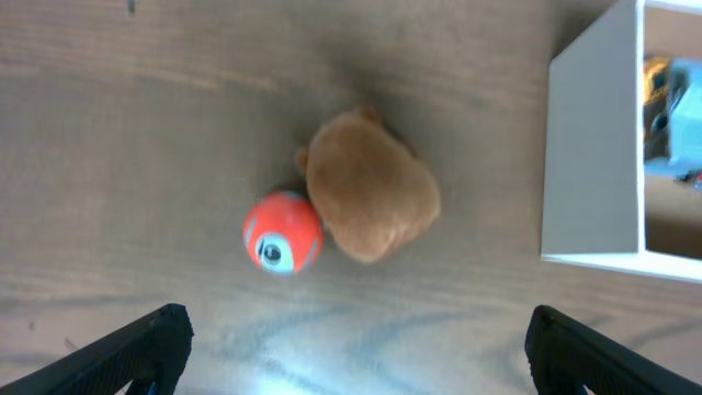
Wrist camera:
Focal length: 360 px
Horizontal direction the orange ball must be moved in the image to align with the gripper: right.
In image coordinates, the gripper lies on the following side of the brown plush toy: left.
